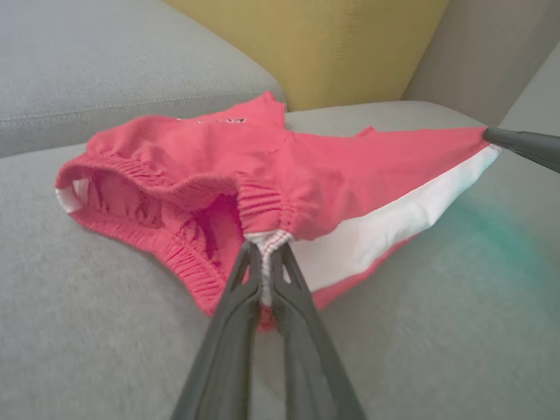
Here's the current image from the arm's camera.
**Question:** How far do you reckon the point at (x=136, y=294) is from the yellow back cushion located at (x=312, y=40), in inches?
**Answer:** That's roughly 22.8 in.

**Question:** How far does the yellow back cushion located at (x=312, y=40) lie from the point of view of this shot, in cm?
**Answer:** 57.1 cm.

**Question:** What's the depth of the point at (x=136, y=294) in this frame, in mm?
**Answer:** 164 mm, roughly.

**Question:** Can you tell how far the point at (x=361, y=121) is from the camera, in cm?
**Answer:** About 44.2 cm from the camera.

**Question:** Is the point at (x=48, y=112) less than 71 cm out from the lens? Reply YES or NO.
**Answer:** YES

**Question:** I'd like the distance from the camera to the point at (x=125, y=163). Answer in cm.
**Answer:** Its depth is about 18.1 cm.

